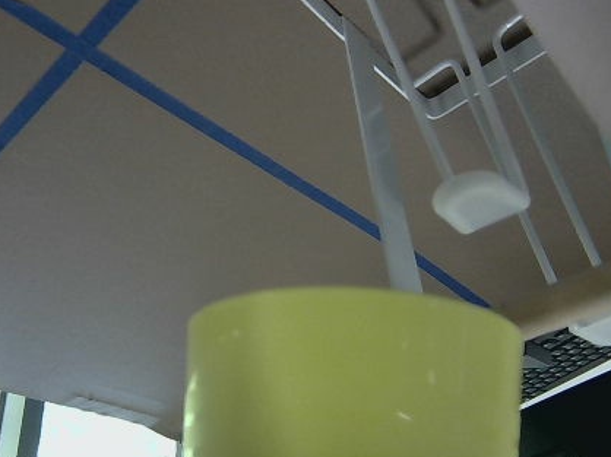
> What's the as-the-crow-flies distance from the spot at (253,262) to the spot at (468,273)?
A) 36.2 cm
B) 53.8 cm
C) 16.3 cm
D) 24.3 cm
C) 16.3 cm
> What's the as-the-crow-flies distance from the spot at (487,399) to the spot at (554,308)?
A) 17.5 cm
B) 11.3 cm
B) 11.3 cm
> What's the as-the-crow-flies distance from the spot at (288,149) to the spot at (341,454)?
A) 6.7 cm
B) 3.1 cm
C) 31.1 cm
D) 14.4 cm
C) 31.1 cm
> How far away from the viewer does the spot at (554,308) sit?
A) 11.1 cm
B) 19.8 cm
B) 19.8 cm
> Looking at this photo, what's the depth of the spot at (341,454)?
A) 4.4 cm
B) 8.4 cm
B) 8.4 cm
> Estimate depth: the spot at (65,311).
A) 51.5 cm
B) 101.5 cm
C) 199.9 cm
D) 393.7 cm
A) 51.5 cm
